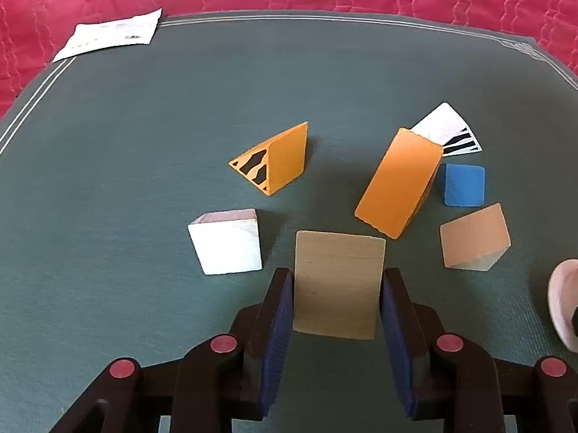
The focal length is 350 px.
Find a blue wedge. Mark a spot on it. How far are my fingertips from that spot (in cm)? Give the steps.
Where the fingertips would meet: pixel (338, 277), depth: about 13.1 cm
Blue wedge: pixel (464, 184), depth: about 21.8 cm
Forward = object depth - fingertip depth = 21.8 - 13.1 = 8.7 cm
Right of the fingertips: about 8.2 cm
Down from the fingertips: about -3.6 cm
Straight-line distance = sqrt(forward^2 + right^2 + down^2) = sqrt(8.7^2 + 8.2^2 + (-3.6)^2) = 12.5 cm
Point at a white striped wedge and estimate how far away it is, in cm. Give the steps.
Position in the image: (448, 132)
Edges: (428, 114), (464, 154)
Size in the image = sqrt((464 - 428)^2 + (154 - 114)^2) = 54 px
Actual size: about 4.1 cm
Distance from the camera = focal length * actual size / size in the image = 350 * 4.1 / 54 = 26.6 cm
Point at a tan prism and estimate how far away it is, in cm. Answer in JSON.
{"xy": [475, 243], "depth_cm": 17.9}
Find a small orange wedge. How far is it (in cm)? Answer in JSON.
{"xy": [276, 166], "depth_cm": 19.4}
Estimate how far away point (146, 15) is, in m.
0.401
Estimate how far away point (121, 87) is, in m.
0.281
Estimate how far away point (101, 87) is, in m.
0.280
